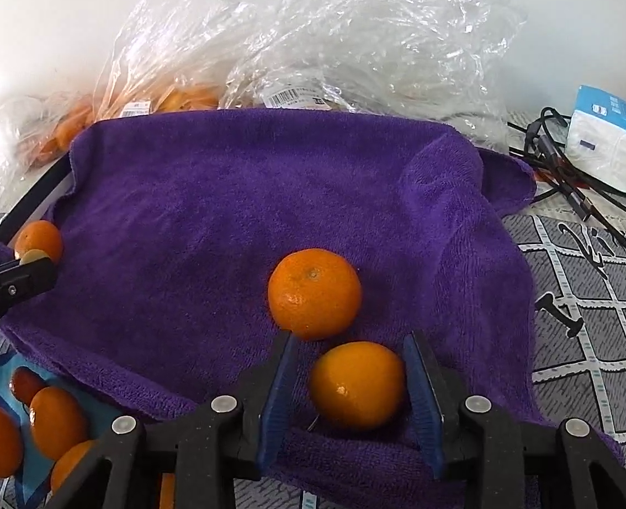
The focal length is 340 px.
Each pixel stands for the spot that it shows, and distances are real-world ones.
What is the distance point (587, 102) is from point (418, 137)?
195 mm

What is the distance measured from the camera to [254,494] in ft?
0.347

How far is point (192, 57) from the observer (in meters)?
0.304

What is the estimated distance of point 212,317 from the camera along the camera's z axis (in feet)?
0.517

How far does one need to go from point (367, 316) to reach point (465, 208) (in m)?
0.068

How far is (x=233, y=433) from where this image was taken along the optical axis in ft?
0.231

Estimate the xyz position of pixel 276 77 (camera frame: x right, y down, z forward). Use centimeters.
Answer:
(-3.4, -15.0, 26.2)

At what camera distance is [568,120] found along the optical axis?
298 millimetres

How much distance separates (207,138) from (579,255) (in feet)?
0.913

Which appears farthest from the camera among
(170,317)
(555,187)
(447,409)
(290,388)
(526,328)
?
(555,187)

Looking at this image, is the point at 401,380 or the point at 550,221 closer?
the point at 401,380

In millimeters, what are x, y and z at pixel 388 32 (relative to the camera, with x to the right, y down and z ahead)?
(61, -195, 247)

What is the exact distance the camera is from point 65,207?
224 millimetres

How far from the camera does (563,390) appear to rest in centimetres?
11.0

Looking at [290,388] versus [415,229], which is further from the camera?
[415,229]

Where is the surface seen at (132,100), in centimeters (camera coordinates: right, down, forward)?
(-20.3, -16.7, 31.1)

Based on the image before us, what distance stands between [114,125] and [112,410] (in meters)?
0.253

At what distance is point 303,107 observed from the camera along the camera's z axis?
25.5 centimetres

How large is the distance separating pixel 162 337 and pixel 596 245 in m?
0.265

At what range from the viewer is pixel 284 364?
93 millimetres

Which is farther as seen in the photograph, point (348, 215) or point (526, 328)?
point (348, 215)

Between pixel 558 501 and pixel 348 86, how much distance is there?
0.281m

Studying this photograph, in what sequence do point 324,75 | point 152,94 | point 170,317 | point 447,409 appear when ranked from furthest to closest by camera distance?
point 152,94 → point 324,75 → point 170,317 → point 447,409
